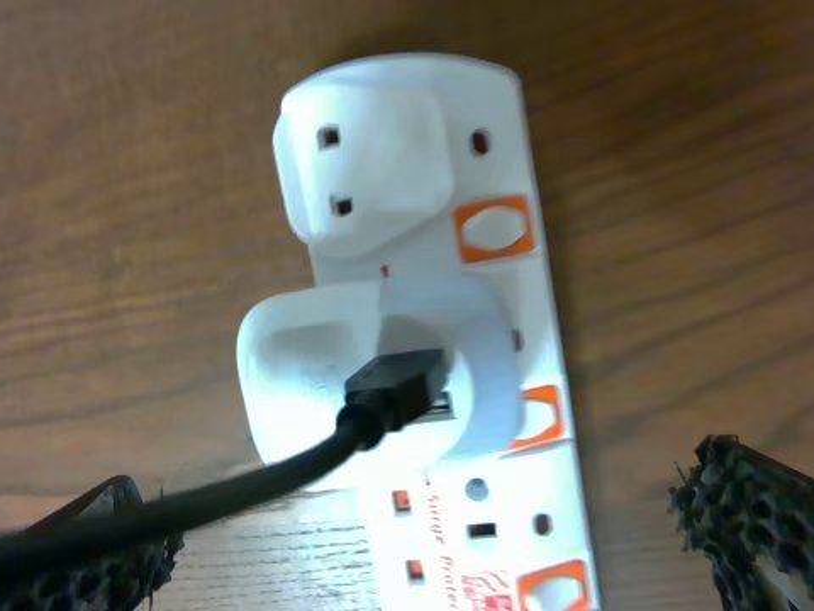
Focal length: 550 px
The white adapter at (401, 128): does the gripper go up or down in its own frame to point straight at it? up
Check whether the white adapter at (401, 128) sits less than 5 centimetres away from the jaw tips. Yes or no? no
